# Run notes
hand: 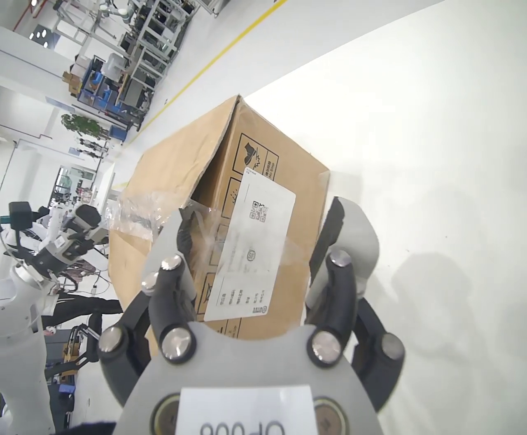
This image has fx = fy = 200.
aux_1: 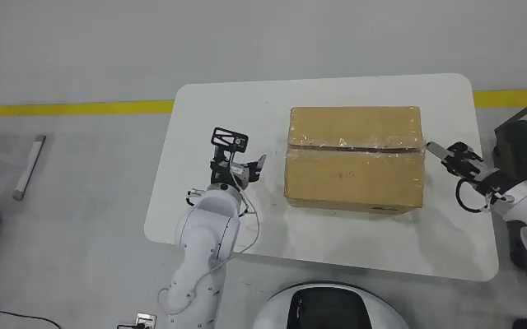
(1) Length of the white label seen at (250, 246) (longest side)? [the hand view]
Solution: 13.2 cm
